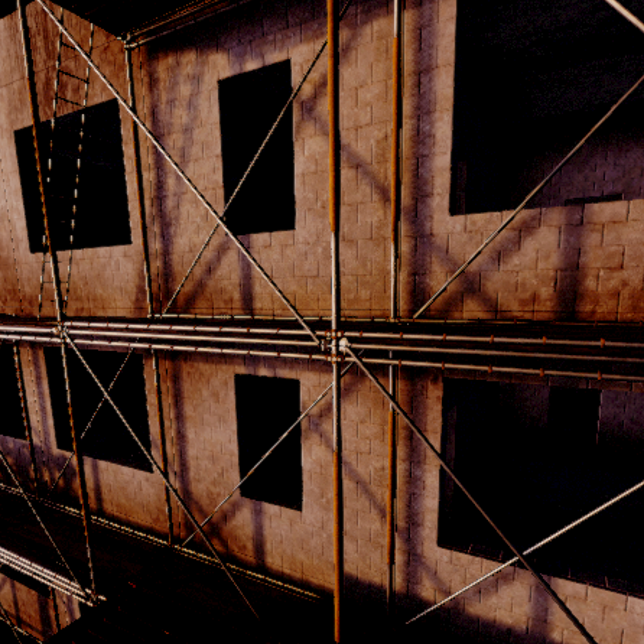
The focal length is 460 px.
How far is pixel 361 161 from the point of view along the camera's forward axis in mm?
5729

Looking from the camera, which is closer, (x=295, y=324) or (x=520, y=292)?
(x=520, y=292)

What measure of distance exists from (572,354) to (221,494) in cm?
586

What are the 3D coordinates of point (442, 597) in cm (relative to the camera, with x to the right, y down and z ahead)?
(155, 355, 562)

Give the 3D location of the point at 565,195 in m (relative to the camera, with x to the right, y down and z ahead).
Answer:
(5.87, -2.98, 11.84)

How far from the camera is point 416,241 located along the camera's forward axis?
5.49m

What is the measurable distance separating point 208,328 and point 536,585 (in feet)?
15.5

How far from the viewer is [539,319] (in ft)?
16.2

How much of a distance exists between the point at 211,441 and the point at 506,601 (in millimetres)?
4698

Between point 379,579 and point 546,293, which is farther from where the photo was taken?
point 379,579

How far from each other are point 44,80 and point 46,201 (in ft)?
12.6

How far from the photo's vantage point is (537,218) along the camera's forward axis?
16.1ft

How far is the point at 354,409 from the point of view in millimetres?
6013

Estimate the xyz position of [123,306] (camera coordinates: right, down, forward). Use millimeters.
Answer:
(-3426, -233, 7930)

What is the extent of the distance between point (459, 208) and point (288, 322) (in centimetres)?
385

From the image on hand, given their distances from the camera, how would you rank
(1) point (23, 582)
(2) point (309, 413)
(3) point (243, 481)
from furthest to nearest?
(1) point (23, 582)
(3) point (243, 481)
(2) point (309, 413)

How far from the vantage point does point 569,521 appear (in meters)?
8.13

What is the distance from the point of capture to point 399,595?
5905mm

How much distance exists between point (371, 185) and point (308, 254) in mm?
1154

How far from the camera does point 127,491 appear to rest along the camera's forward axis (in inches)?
330

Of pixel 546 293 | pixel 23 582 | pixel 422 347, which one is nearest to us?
pixel 422 347

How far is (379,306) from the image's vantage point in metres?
5.75
